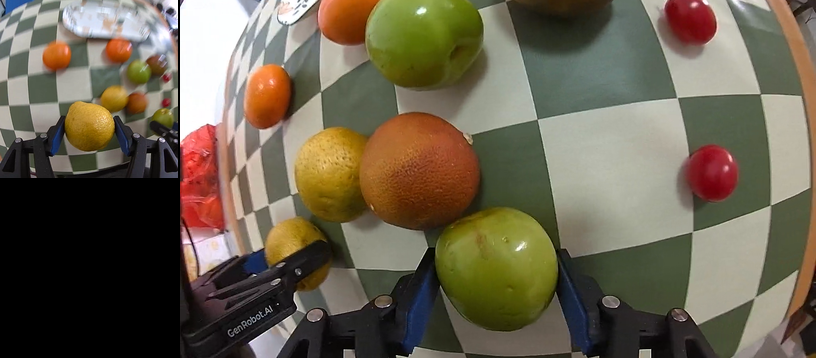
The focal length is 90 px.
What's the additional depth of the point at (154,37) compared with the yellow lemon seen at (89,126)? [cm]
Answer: 18.9 centimeters
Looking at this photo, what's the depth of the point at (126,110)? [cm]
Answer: 24.2 centimeters
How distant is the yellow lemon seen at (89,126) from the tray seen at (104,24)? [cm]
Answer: 28.6 centimeters
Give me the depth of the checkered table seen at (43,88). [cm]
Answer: 22.0 centimeters
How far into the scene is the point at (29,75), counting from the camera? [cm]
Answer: 21.6 centimeters
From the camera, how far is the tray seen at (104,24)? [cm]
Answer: 23.8 centimeters
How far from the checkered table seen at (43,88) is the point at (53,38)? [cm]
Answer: 14.7 centimeters
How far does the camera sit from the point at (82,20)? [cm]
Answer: 23.0 centimeters
